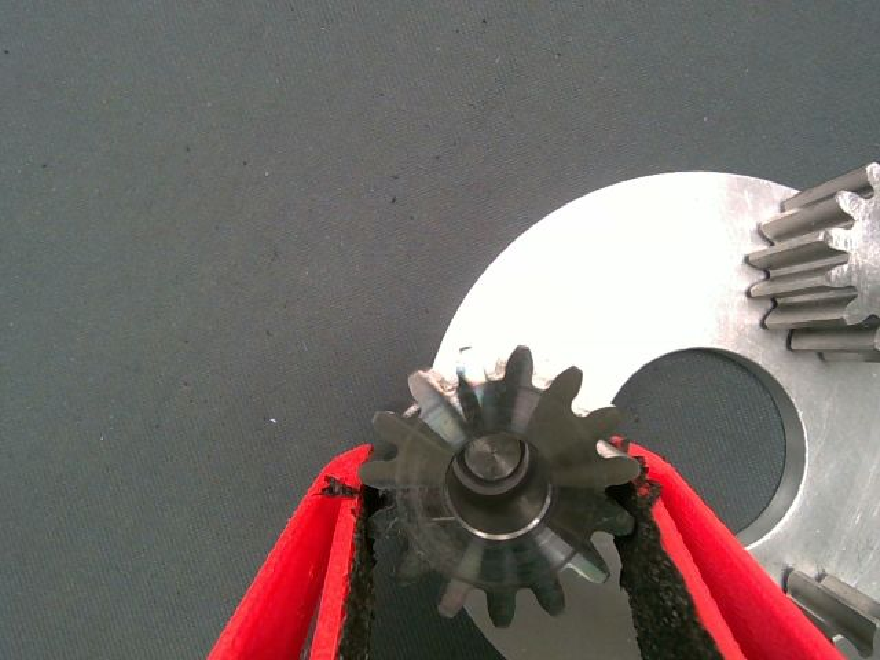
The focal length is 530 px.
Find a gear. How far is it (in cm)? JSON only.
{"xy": [499, 475], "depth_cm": 8.4}
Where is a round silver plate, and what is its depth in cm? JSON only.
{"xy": [630, 275], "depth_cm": 12.6}
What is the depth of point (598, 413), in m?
0.078
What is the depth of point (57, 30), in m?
0.134
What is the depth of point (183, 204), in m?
0.133
